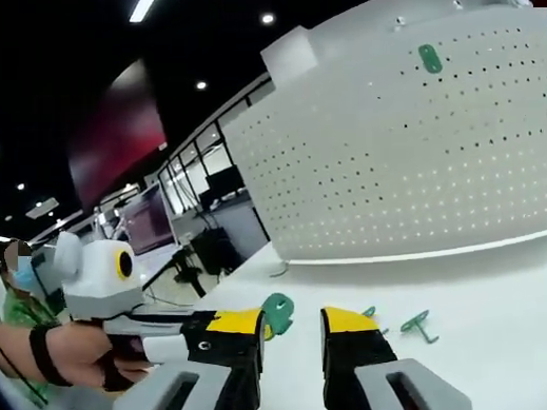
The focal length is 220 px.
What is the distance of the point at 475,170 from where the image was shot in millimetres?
221

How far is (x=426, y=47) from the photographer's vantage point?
0.196m

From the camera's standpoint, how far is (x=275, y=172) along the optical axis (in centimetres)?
45.5

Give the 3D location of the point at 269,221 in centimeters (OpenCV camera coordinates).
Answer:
(-1.0, 4.0, 53.1)

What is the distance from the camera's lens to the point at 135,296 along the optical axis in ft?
0.544

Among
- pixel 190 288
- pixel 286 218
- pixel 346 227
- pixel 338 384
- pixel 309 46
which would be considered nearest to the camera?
pixel 338 384

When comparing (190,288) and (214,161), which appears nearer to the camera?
(190,288)

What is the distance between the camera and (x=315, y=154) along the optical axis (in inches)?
15.06

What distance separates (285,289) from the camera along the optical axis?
0.448 metres

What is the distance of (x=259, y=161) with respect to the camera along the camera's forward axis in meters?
0.469

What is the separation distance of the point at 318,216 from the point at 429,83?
12.40 inches

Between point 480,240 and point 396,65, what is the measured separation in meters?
0.310

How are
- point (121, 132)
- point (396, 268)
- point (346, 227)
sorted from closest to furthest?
1. point (396, 268)
2. point (346, 227)
3. point (121, 132)

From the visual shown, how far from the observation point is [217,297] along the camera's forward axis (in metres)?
0.527

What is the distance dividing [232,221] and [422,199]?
2.302 m

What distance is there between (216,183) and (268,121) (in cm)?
264.0

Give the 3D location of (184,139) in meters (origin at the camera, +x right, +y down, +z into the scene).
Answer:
(-2.354, -1.707, 5.381)

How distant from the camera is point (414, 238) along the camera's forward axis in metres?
0.326

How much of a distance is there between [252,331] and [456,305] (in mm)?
286

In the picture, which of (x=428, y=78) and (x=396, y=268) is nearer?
(x=428, y=78)

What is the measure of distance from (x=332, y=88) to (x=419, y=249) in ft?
1.029

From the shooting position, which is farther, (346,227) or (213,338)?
(346,227)

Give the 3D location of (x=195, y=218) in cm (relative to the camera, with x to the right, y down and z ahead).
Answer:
(-108.2, 18.8, 295.7)
